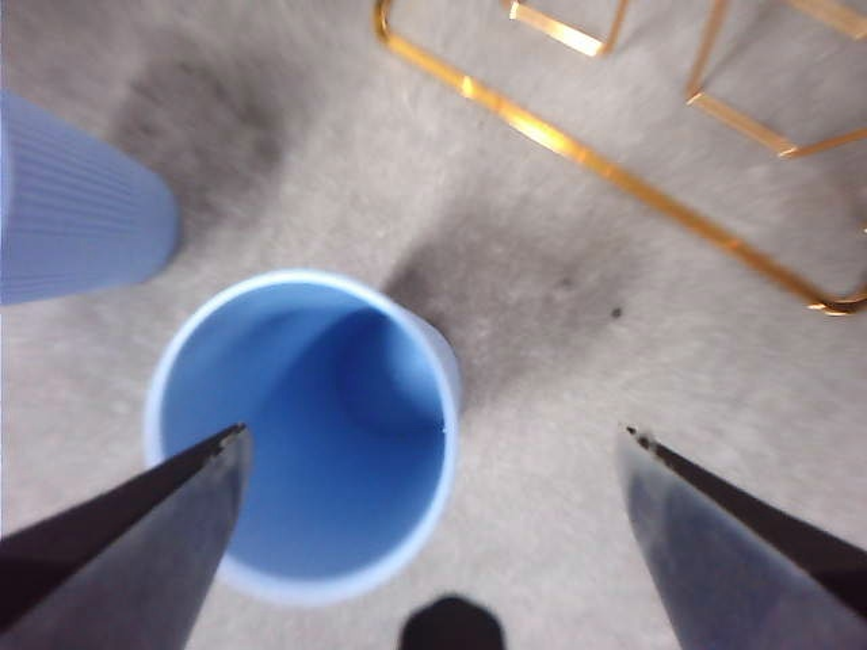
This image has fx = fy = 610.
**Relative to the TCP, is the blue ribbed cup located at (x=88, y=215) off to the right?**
No

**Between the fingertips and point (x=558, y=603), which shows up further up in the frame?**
The fingertips are further up in the frame.

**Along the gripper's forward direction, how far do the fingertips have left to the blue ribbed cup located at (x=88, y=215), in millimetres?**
Roughly 100 mm ahead of the tips.

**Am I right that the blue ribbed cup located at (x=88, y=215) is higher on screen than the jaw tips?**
Yes.

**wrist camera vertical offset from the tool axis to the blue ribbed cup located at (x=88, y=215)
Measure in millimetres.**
Estimate: 30 mm up.

